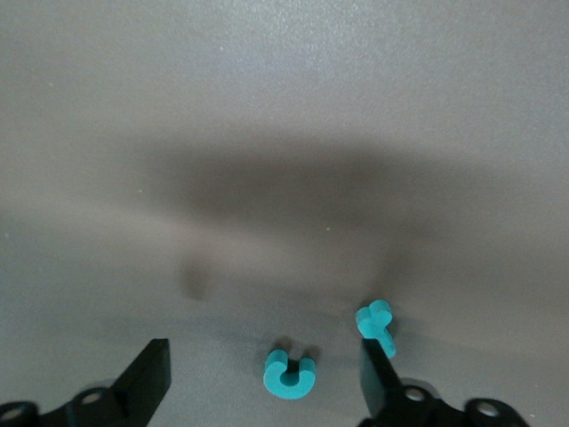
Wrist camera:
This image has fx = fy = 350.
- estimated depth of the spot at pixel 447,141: 131 mm
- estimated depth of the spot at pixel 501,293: 152 mm
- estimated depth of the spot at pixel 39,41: 125 mm
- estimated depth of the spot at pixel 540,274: 149 mm
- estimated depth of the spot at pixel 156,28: 122 mm
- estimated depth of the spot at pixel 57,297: 163 mm
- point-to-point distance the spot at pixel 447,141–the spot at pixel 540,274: 74 mm
